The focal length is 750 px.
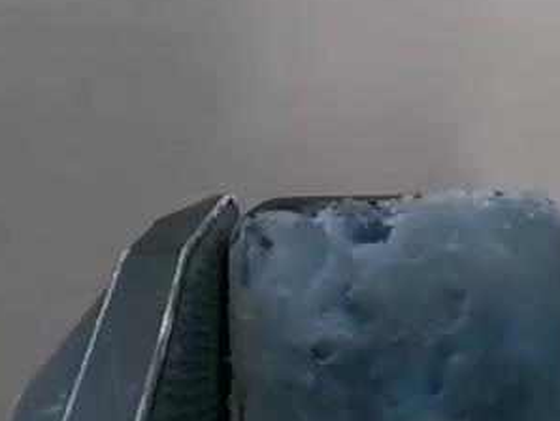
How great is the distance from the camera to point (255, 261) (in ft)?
0.280

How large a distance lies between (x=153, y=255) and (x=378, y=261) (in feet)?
0.082

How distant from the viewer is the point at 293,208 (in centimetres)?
9.0

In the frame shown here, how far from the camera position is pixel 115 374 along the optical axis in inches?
2.57

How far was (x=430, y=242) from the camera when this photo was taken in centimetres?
8.6

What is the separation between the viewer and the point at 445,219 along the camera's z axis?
0.087 m

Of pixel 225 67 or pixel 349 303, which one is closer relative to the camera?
pixel 349 303

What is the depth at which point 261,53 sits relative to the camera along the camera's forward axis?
144 millimetres

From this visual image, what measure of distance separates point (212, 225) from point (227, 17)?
69mm

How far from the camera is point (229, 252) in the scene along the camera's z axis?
3.51 inches

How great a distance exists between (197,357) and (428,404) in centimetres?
2.6

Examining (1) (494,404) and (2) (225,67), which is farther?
(2) (225,67)

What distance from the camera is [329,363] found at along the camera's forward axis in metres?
0.081

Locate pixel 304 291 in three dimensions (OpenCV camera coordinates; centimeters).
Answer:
(0.3, 0.9, 8.4)

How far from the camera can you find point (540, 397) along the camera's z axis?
0.270 feet

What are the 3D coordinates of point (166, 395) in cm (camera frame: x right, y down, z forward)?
(-1.0, 1.6, 6.7)

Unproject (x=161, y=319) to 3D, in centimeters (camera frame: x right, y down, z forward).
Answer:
(-1.1, 1.0, 7.0)

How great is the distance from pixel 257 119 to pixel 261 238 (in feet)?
0.185
